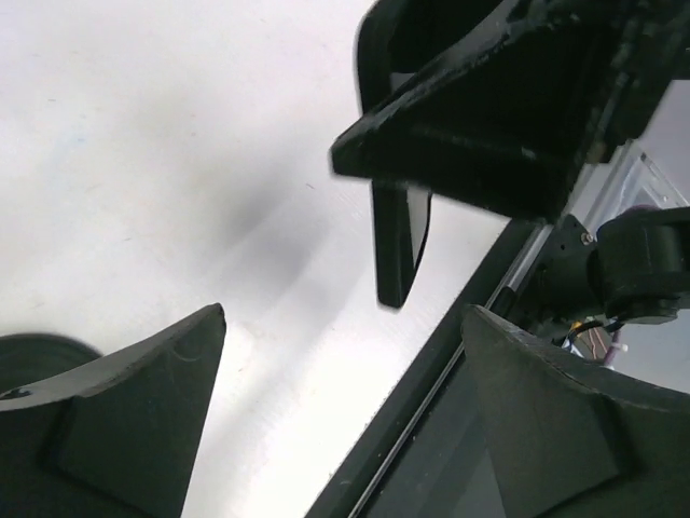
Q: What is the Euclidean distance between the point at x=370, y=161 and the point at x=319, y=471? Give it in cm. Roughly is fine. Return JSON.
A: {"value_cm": 25}
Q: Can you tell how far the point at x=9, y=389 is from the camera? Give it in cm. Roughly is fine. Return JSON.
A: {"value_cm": 24}
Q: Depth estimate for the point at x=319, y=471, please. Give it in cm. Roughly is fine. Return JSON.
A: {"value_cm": 31}
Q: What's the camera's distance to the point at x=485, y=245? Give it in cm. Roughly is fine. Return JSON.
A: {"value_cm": 43}
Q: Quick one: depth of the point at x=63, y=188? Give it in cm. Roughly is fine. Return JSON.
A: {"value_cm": 29}
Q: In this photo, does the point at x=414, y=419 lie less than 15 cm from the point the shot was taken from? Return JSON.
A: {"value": false}
